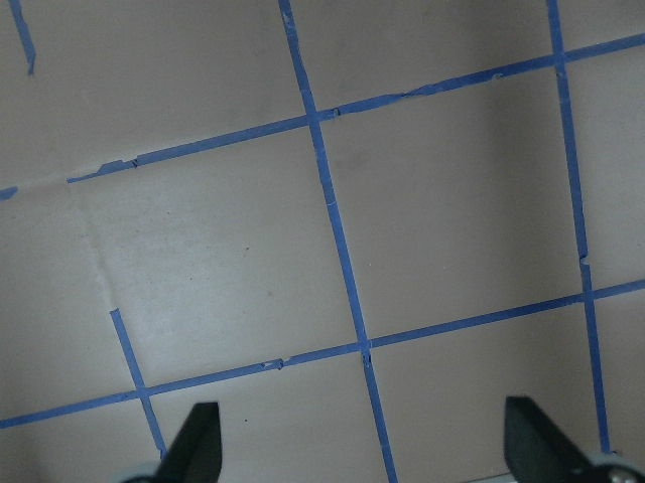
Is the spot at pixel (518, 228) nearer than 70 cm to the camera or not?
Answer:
Yes.
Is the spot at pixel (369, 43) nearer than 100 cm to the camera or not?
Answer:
Yes.
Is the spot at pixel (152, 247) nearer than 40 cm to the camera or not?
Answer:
No.
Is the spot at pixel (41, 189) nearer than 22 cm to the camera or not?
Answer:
No.
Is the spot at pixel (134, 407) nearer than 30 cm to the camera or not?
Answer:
No.
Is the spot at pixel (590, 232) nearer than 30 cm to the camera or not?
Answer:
No.
